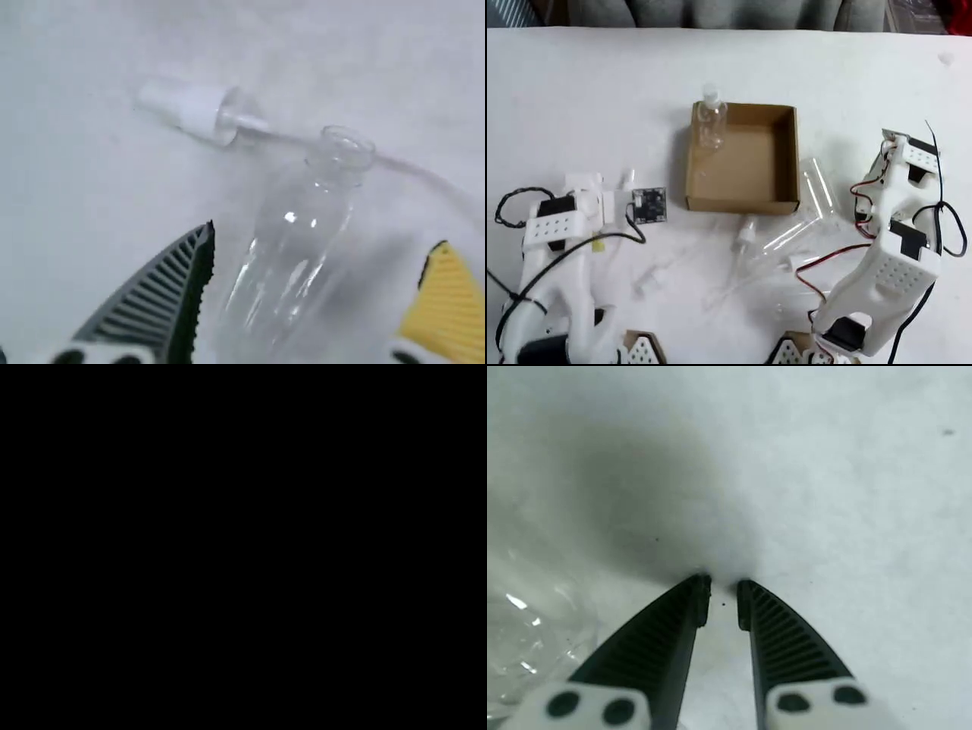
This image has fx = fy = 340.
Q1. What distance is the uncapped bottle at (303, 220) from the camera at? Answer in a sentence.
A1. Relative to the camera, the uncapped bottle at (303, 220) sits at a depth of 15.6 cm.

Q2. If you measured from the camera, would the surface at (253, 277) or the surface at (132, 223) be closer? Answer in a sentence.
A2. Measured from the camera, the closer of the surface at (253, 277) and the surface at (132, 223) is the surface at (253, 277).

Q3. Find the depth of the surface at (110, 115). Answer in a sentence.
A3. In camera coordinates, the surface at (110, 115) has a depth of 18.9 cm.

Q4. how much further back is the worktop at (75, 190) compared to the surface at (285, 158)
Answer in a sentence.
A4. Relative to the camera, the worktop at (75, 190) is deeper than the surface at (285, 158) by 8.7 cm.

Q5. distance the uncapped bottle at (303, 220) and the worktop at (75, 190)
Answer in a sentence.
A5. The distance from the uncapped bottle at (303, 220) to the worktop at (75, 190) is 16.3 cm.

